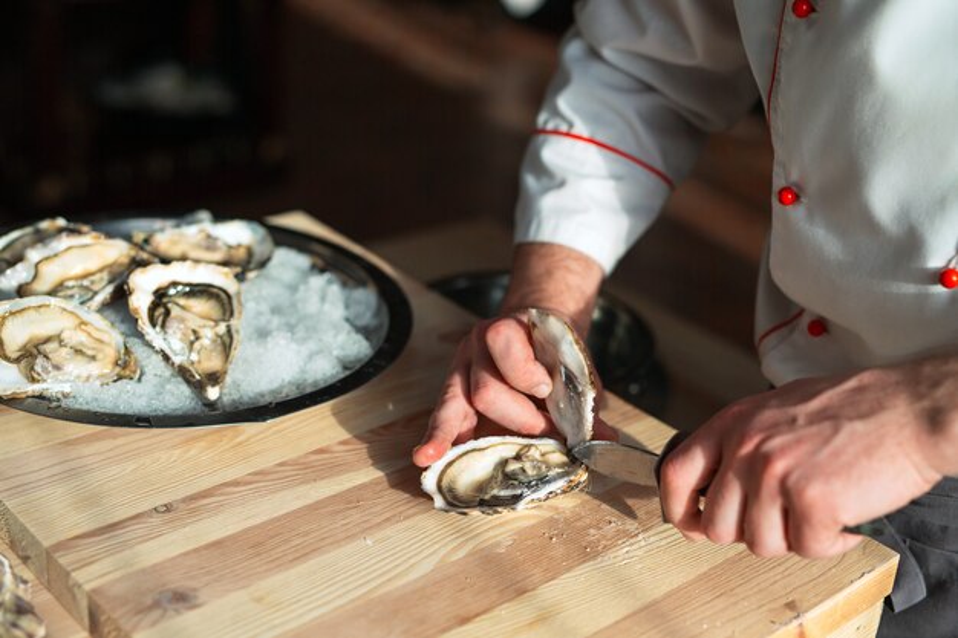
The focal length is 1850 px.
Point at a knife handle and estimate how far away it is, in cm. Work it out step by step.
Pixel: (854, 528)
Edge pixels: (658, 455), (885, 531)
Size in pixels = √((885 - 658)² + (531 - 455)²) = 239 px
True size ≈ 12.3 cm
Depth = focal length · true size / size in pixels = 1850 · 12.3 / 239 = 95.2 cm
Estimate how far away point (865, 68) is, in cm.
105.1
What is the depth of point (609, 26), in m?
1.252
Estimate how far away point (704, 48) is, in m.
1.210
